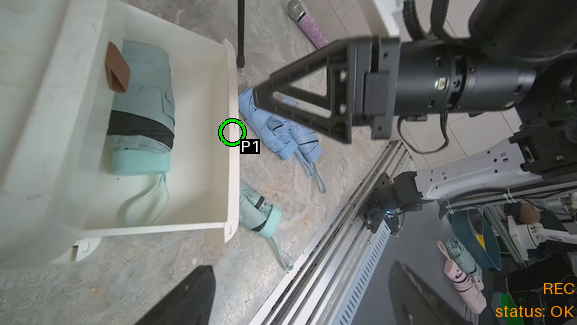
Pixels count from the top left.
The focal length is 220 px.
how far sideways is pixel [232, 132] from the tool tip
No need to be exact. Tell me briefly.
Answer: 10cm left to line up with pixel [232, 132].
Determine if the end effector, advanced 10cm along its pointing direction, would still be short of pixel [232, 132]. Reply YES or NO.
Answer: YES.
